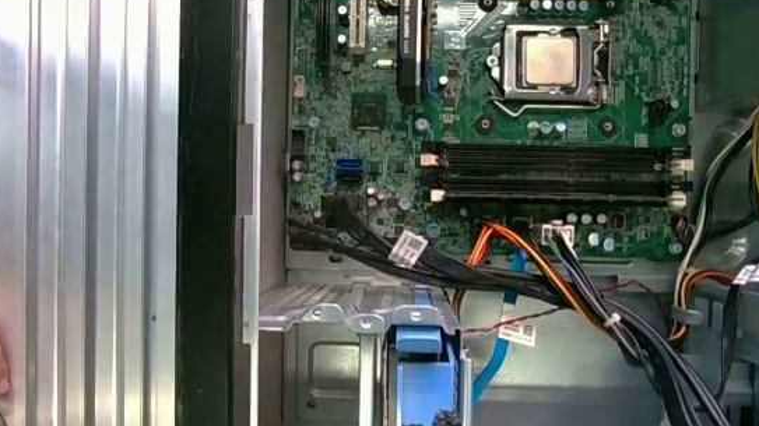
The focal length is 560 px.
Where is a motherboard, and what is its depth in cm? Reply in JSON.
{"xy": [494, 43], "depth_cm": 33.7}
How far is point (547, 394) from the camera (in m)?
0.36
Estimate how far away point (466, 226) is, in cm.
33.7
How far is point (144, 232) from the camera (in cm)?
36.5
